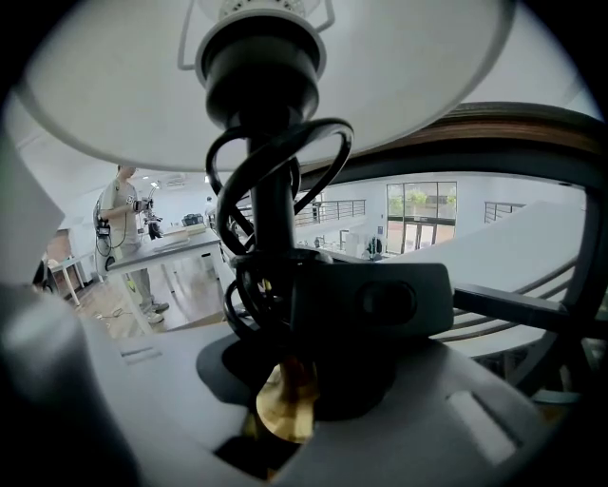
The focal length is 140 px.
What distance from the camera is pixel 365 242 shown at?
7.290 metres

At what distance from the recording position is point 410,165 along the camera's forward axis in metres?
0.144

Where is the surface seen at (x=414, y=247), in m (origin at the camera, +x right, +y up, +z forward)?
(5.395, -0.306, 5.954)

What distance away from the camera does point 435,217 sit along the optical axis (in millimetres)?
5007

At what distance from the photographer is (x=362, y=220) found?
22.728ft

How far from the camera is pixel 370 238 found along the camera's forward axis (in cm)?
710.8

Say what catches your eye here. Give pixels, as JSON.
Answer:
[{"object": "black plug block", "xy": [370, 300]}, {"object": "cord", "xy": [242, 181]}]

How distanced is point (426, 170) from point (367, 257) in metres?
8.022

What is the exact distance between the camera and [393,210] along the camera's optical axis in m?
6.289

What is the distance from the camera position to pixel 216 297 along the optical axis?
1.494 metres

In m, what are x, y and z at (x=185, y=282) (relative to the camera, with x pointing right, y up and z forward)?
(-1.788, -0.630, 1.779)

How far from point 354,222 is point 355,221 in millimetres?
85

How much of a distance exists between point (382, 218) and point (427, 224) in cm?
219.4

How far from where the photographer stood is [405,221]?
6.052 m
